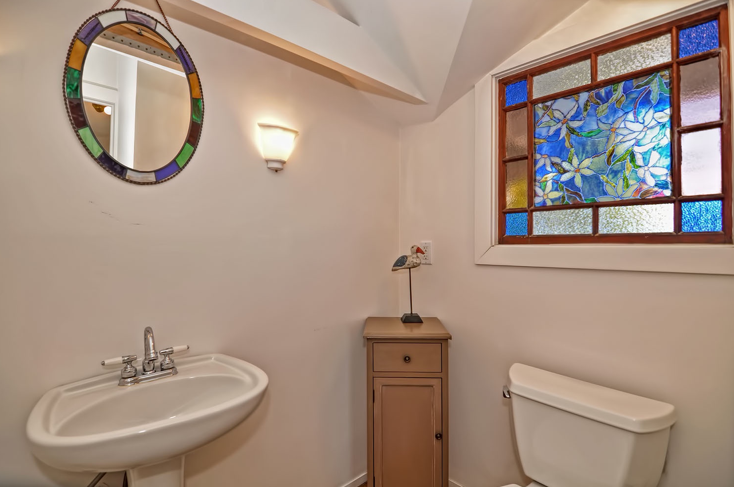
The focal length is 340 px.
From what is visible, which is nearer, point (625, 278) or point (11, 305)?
point (11, 305)

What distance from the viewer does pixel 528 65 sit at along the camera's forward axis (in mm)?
1569

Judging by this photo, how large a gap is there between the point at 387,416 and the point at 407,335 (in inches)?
16.1

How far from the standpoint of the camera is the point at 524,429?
4.22ft

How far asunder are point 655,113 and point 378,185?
1264 millimetres

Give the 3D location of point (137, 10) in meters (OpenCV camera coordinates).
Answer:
(-0.81, -0.82, 1.19)

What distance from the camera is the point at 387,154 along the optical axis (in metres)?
2.05

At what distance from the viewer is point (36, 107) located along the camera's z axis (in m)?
1.03

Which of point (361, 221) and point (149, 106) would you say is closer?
point (149, 106)

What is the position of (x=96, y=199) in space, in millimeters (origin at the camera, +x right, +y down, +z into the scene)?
(-904, -148, 1132)

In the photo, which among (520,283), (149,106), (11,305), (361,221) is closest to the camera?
(11,305)

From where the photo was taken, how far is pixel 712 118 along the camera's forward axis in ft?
3.83

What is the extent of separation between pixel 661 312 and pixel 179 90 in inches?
77.3

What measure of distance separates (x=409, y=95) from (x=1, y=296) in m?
1.76

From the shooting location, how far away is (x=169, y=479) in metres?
1.06

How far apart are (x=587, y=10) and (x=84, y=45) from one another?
186 cm

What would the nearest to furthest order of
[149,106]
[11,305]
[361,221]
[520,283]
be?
1. [11,305]
2. [149,106]
3. [520,283]
4. [361,221]

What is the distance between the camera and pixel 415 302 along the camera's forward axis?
2.03 metres

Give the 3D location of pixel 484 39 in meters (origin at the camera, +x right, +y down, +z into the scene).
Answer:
(0.52, -0.90, 1.49)

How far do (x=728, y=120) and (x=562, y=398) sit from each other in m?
1.09

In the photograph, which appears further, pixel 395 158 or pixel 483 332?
pixel 395 158

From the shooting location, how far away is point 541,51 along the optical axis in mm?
1514

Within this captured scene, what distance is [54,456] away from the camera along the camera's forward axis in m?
0.79
